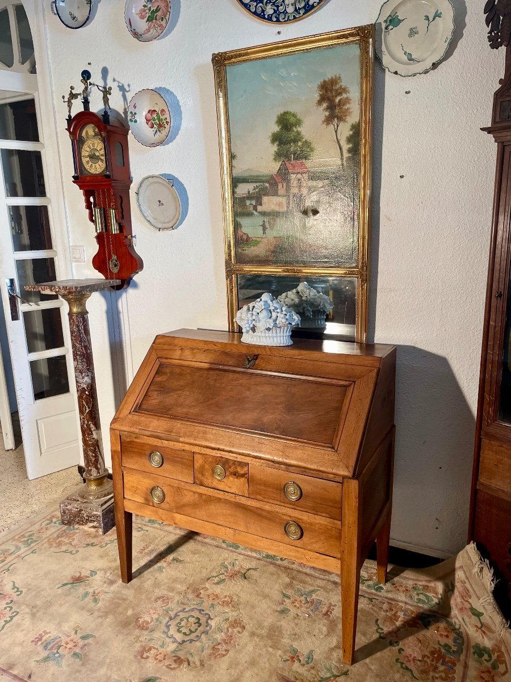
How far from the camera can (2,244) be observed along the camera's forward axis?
307cm

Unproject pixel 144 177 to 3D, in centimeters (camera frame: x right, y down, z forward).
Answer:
(-63, -93, 274)

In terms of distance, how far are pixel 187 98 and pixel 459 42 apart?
4.32ft

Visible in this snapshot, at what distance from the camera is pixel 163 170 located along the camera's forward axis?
2.69 m

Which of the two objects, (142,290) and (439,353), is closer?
(439,353)

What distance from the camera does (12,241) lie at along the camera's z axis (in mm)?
3096

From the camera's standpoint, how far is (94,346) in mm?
3180

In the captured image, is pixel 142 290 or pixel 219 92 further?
pixel 142 290

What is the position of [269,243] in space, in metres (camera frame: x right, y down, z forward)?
(0.07, -0.49, 2.46)

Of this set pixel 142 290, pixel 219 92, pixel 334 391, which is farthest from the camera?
pixel 142 290

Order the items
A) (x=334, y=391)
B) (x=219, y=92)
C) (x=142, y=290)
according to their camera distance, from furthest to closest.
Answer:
1. (x=142, y=290)
2. (x=219, y=92)
3. (x=334, y=391)

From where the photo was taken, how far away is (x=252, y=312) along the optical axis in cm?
223

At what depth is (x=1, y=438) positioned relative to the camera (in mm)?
4043

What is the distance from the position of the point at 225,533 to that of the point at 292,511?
0.37 meters

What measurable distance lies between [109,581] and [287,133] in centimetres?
231

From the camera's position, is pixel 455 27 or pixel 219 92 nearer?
pixel 455 27

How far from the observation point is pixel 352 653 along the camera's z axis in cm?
185

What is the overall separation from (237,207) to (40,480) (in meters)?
2.33

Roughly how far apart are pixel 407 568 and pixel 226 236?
1.92 metres

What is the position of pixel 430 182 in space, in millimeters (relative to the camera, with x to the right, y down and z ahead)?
(762, -691, 2107)

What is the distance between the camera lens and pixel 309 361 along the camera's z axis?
203 cm

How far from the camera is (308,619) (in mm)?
2090

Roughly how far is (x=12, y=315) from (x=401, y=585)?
277cm
